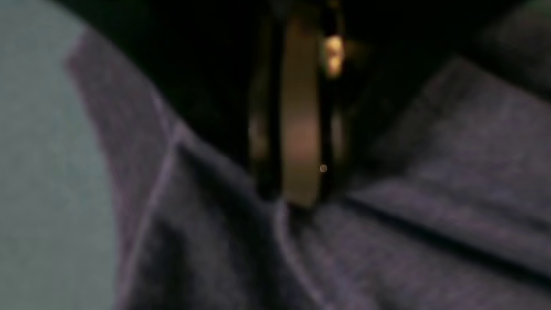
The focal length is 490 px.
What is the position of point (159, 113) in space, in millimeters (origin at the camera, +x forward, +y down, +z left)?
(156, -13, 37)

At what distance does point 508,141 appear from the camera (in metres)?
0.159

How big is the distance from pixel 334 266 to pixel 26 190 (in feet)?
0.322

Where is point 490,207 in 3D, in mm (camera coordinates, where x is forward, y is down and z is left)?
(162, 17, -71)

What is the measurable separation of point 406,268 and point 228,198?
62 mm

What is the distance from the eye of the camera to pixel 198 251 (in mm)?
147

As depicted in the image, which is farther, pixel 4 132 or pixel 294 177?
pixel 4 132

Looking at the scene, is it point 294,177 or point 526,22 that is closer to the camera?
point 294,177

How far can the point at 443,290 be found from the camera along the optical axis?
161mm

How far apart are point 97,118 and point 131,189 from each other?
0.026 m

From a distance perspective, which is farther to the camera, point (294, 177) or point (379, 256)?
point (379, 256)

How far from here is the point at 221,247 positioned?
0.148 m

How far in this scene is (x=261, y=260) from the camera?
15.3cm

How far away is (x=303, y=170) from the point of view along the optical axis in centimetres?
9.7

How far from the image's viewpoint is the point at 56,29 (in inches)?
6.24

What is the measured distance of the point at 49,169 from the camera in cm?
15.5

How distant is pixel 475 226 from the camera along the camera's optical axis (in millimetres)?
160

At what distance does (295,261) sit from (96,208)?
65 millimetres

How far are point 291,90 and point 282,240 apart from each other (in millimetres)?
71

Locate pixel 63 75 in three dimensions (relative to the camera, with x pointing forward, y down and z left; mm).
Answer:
(158, -26, 68)
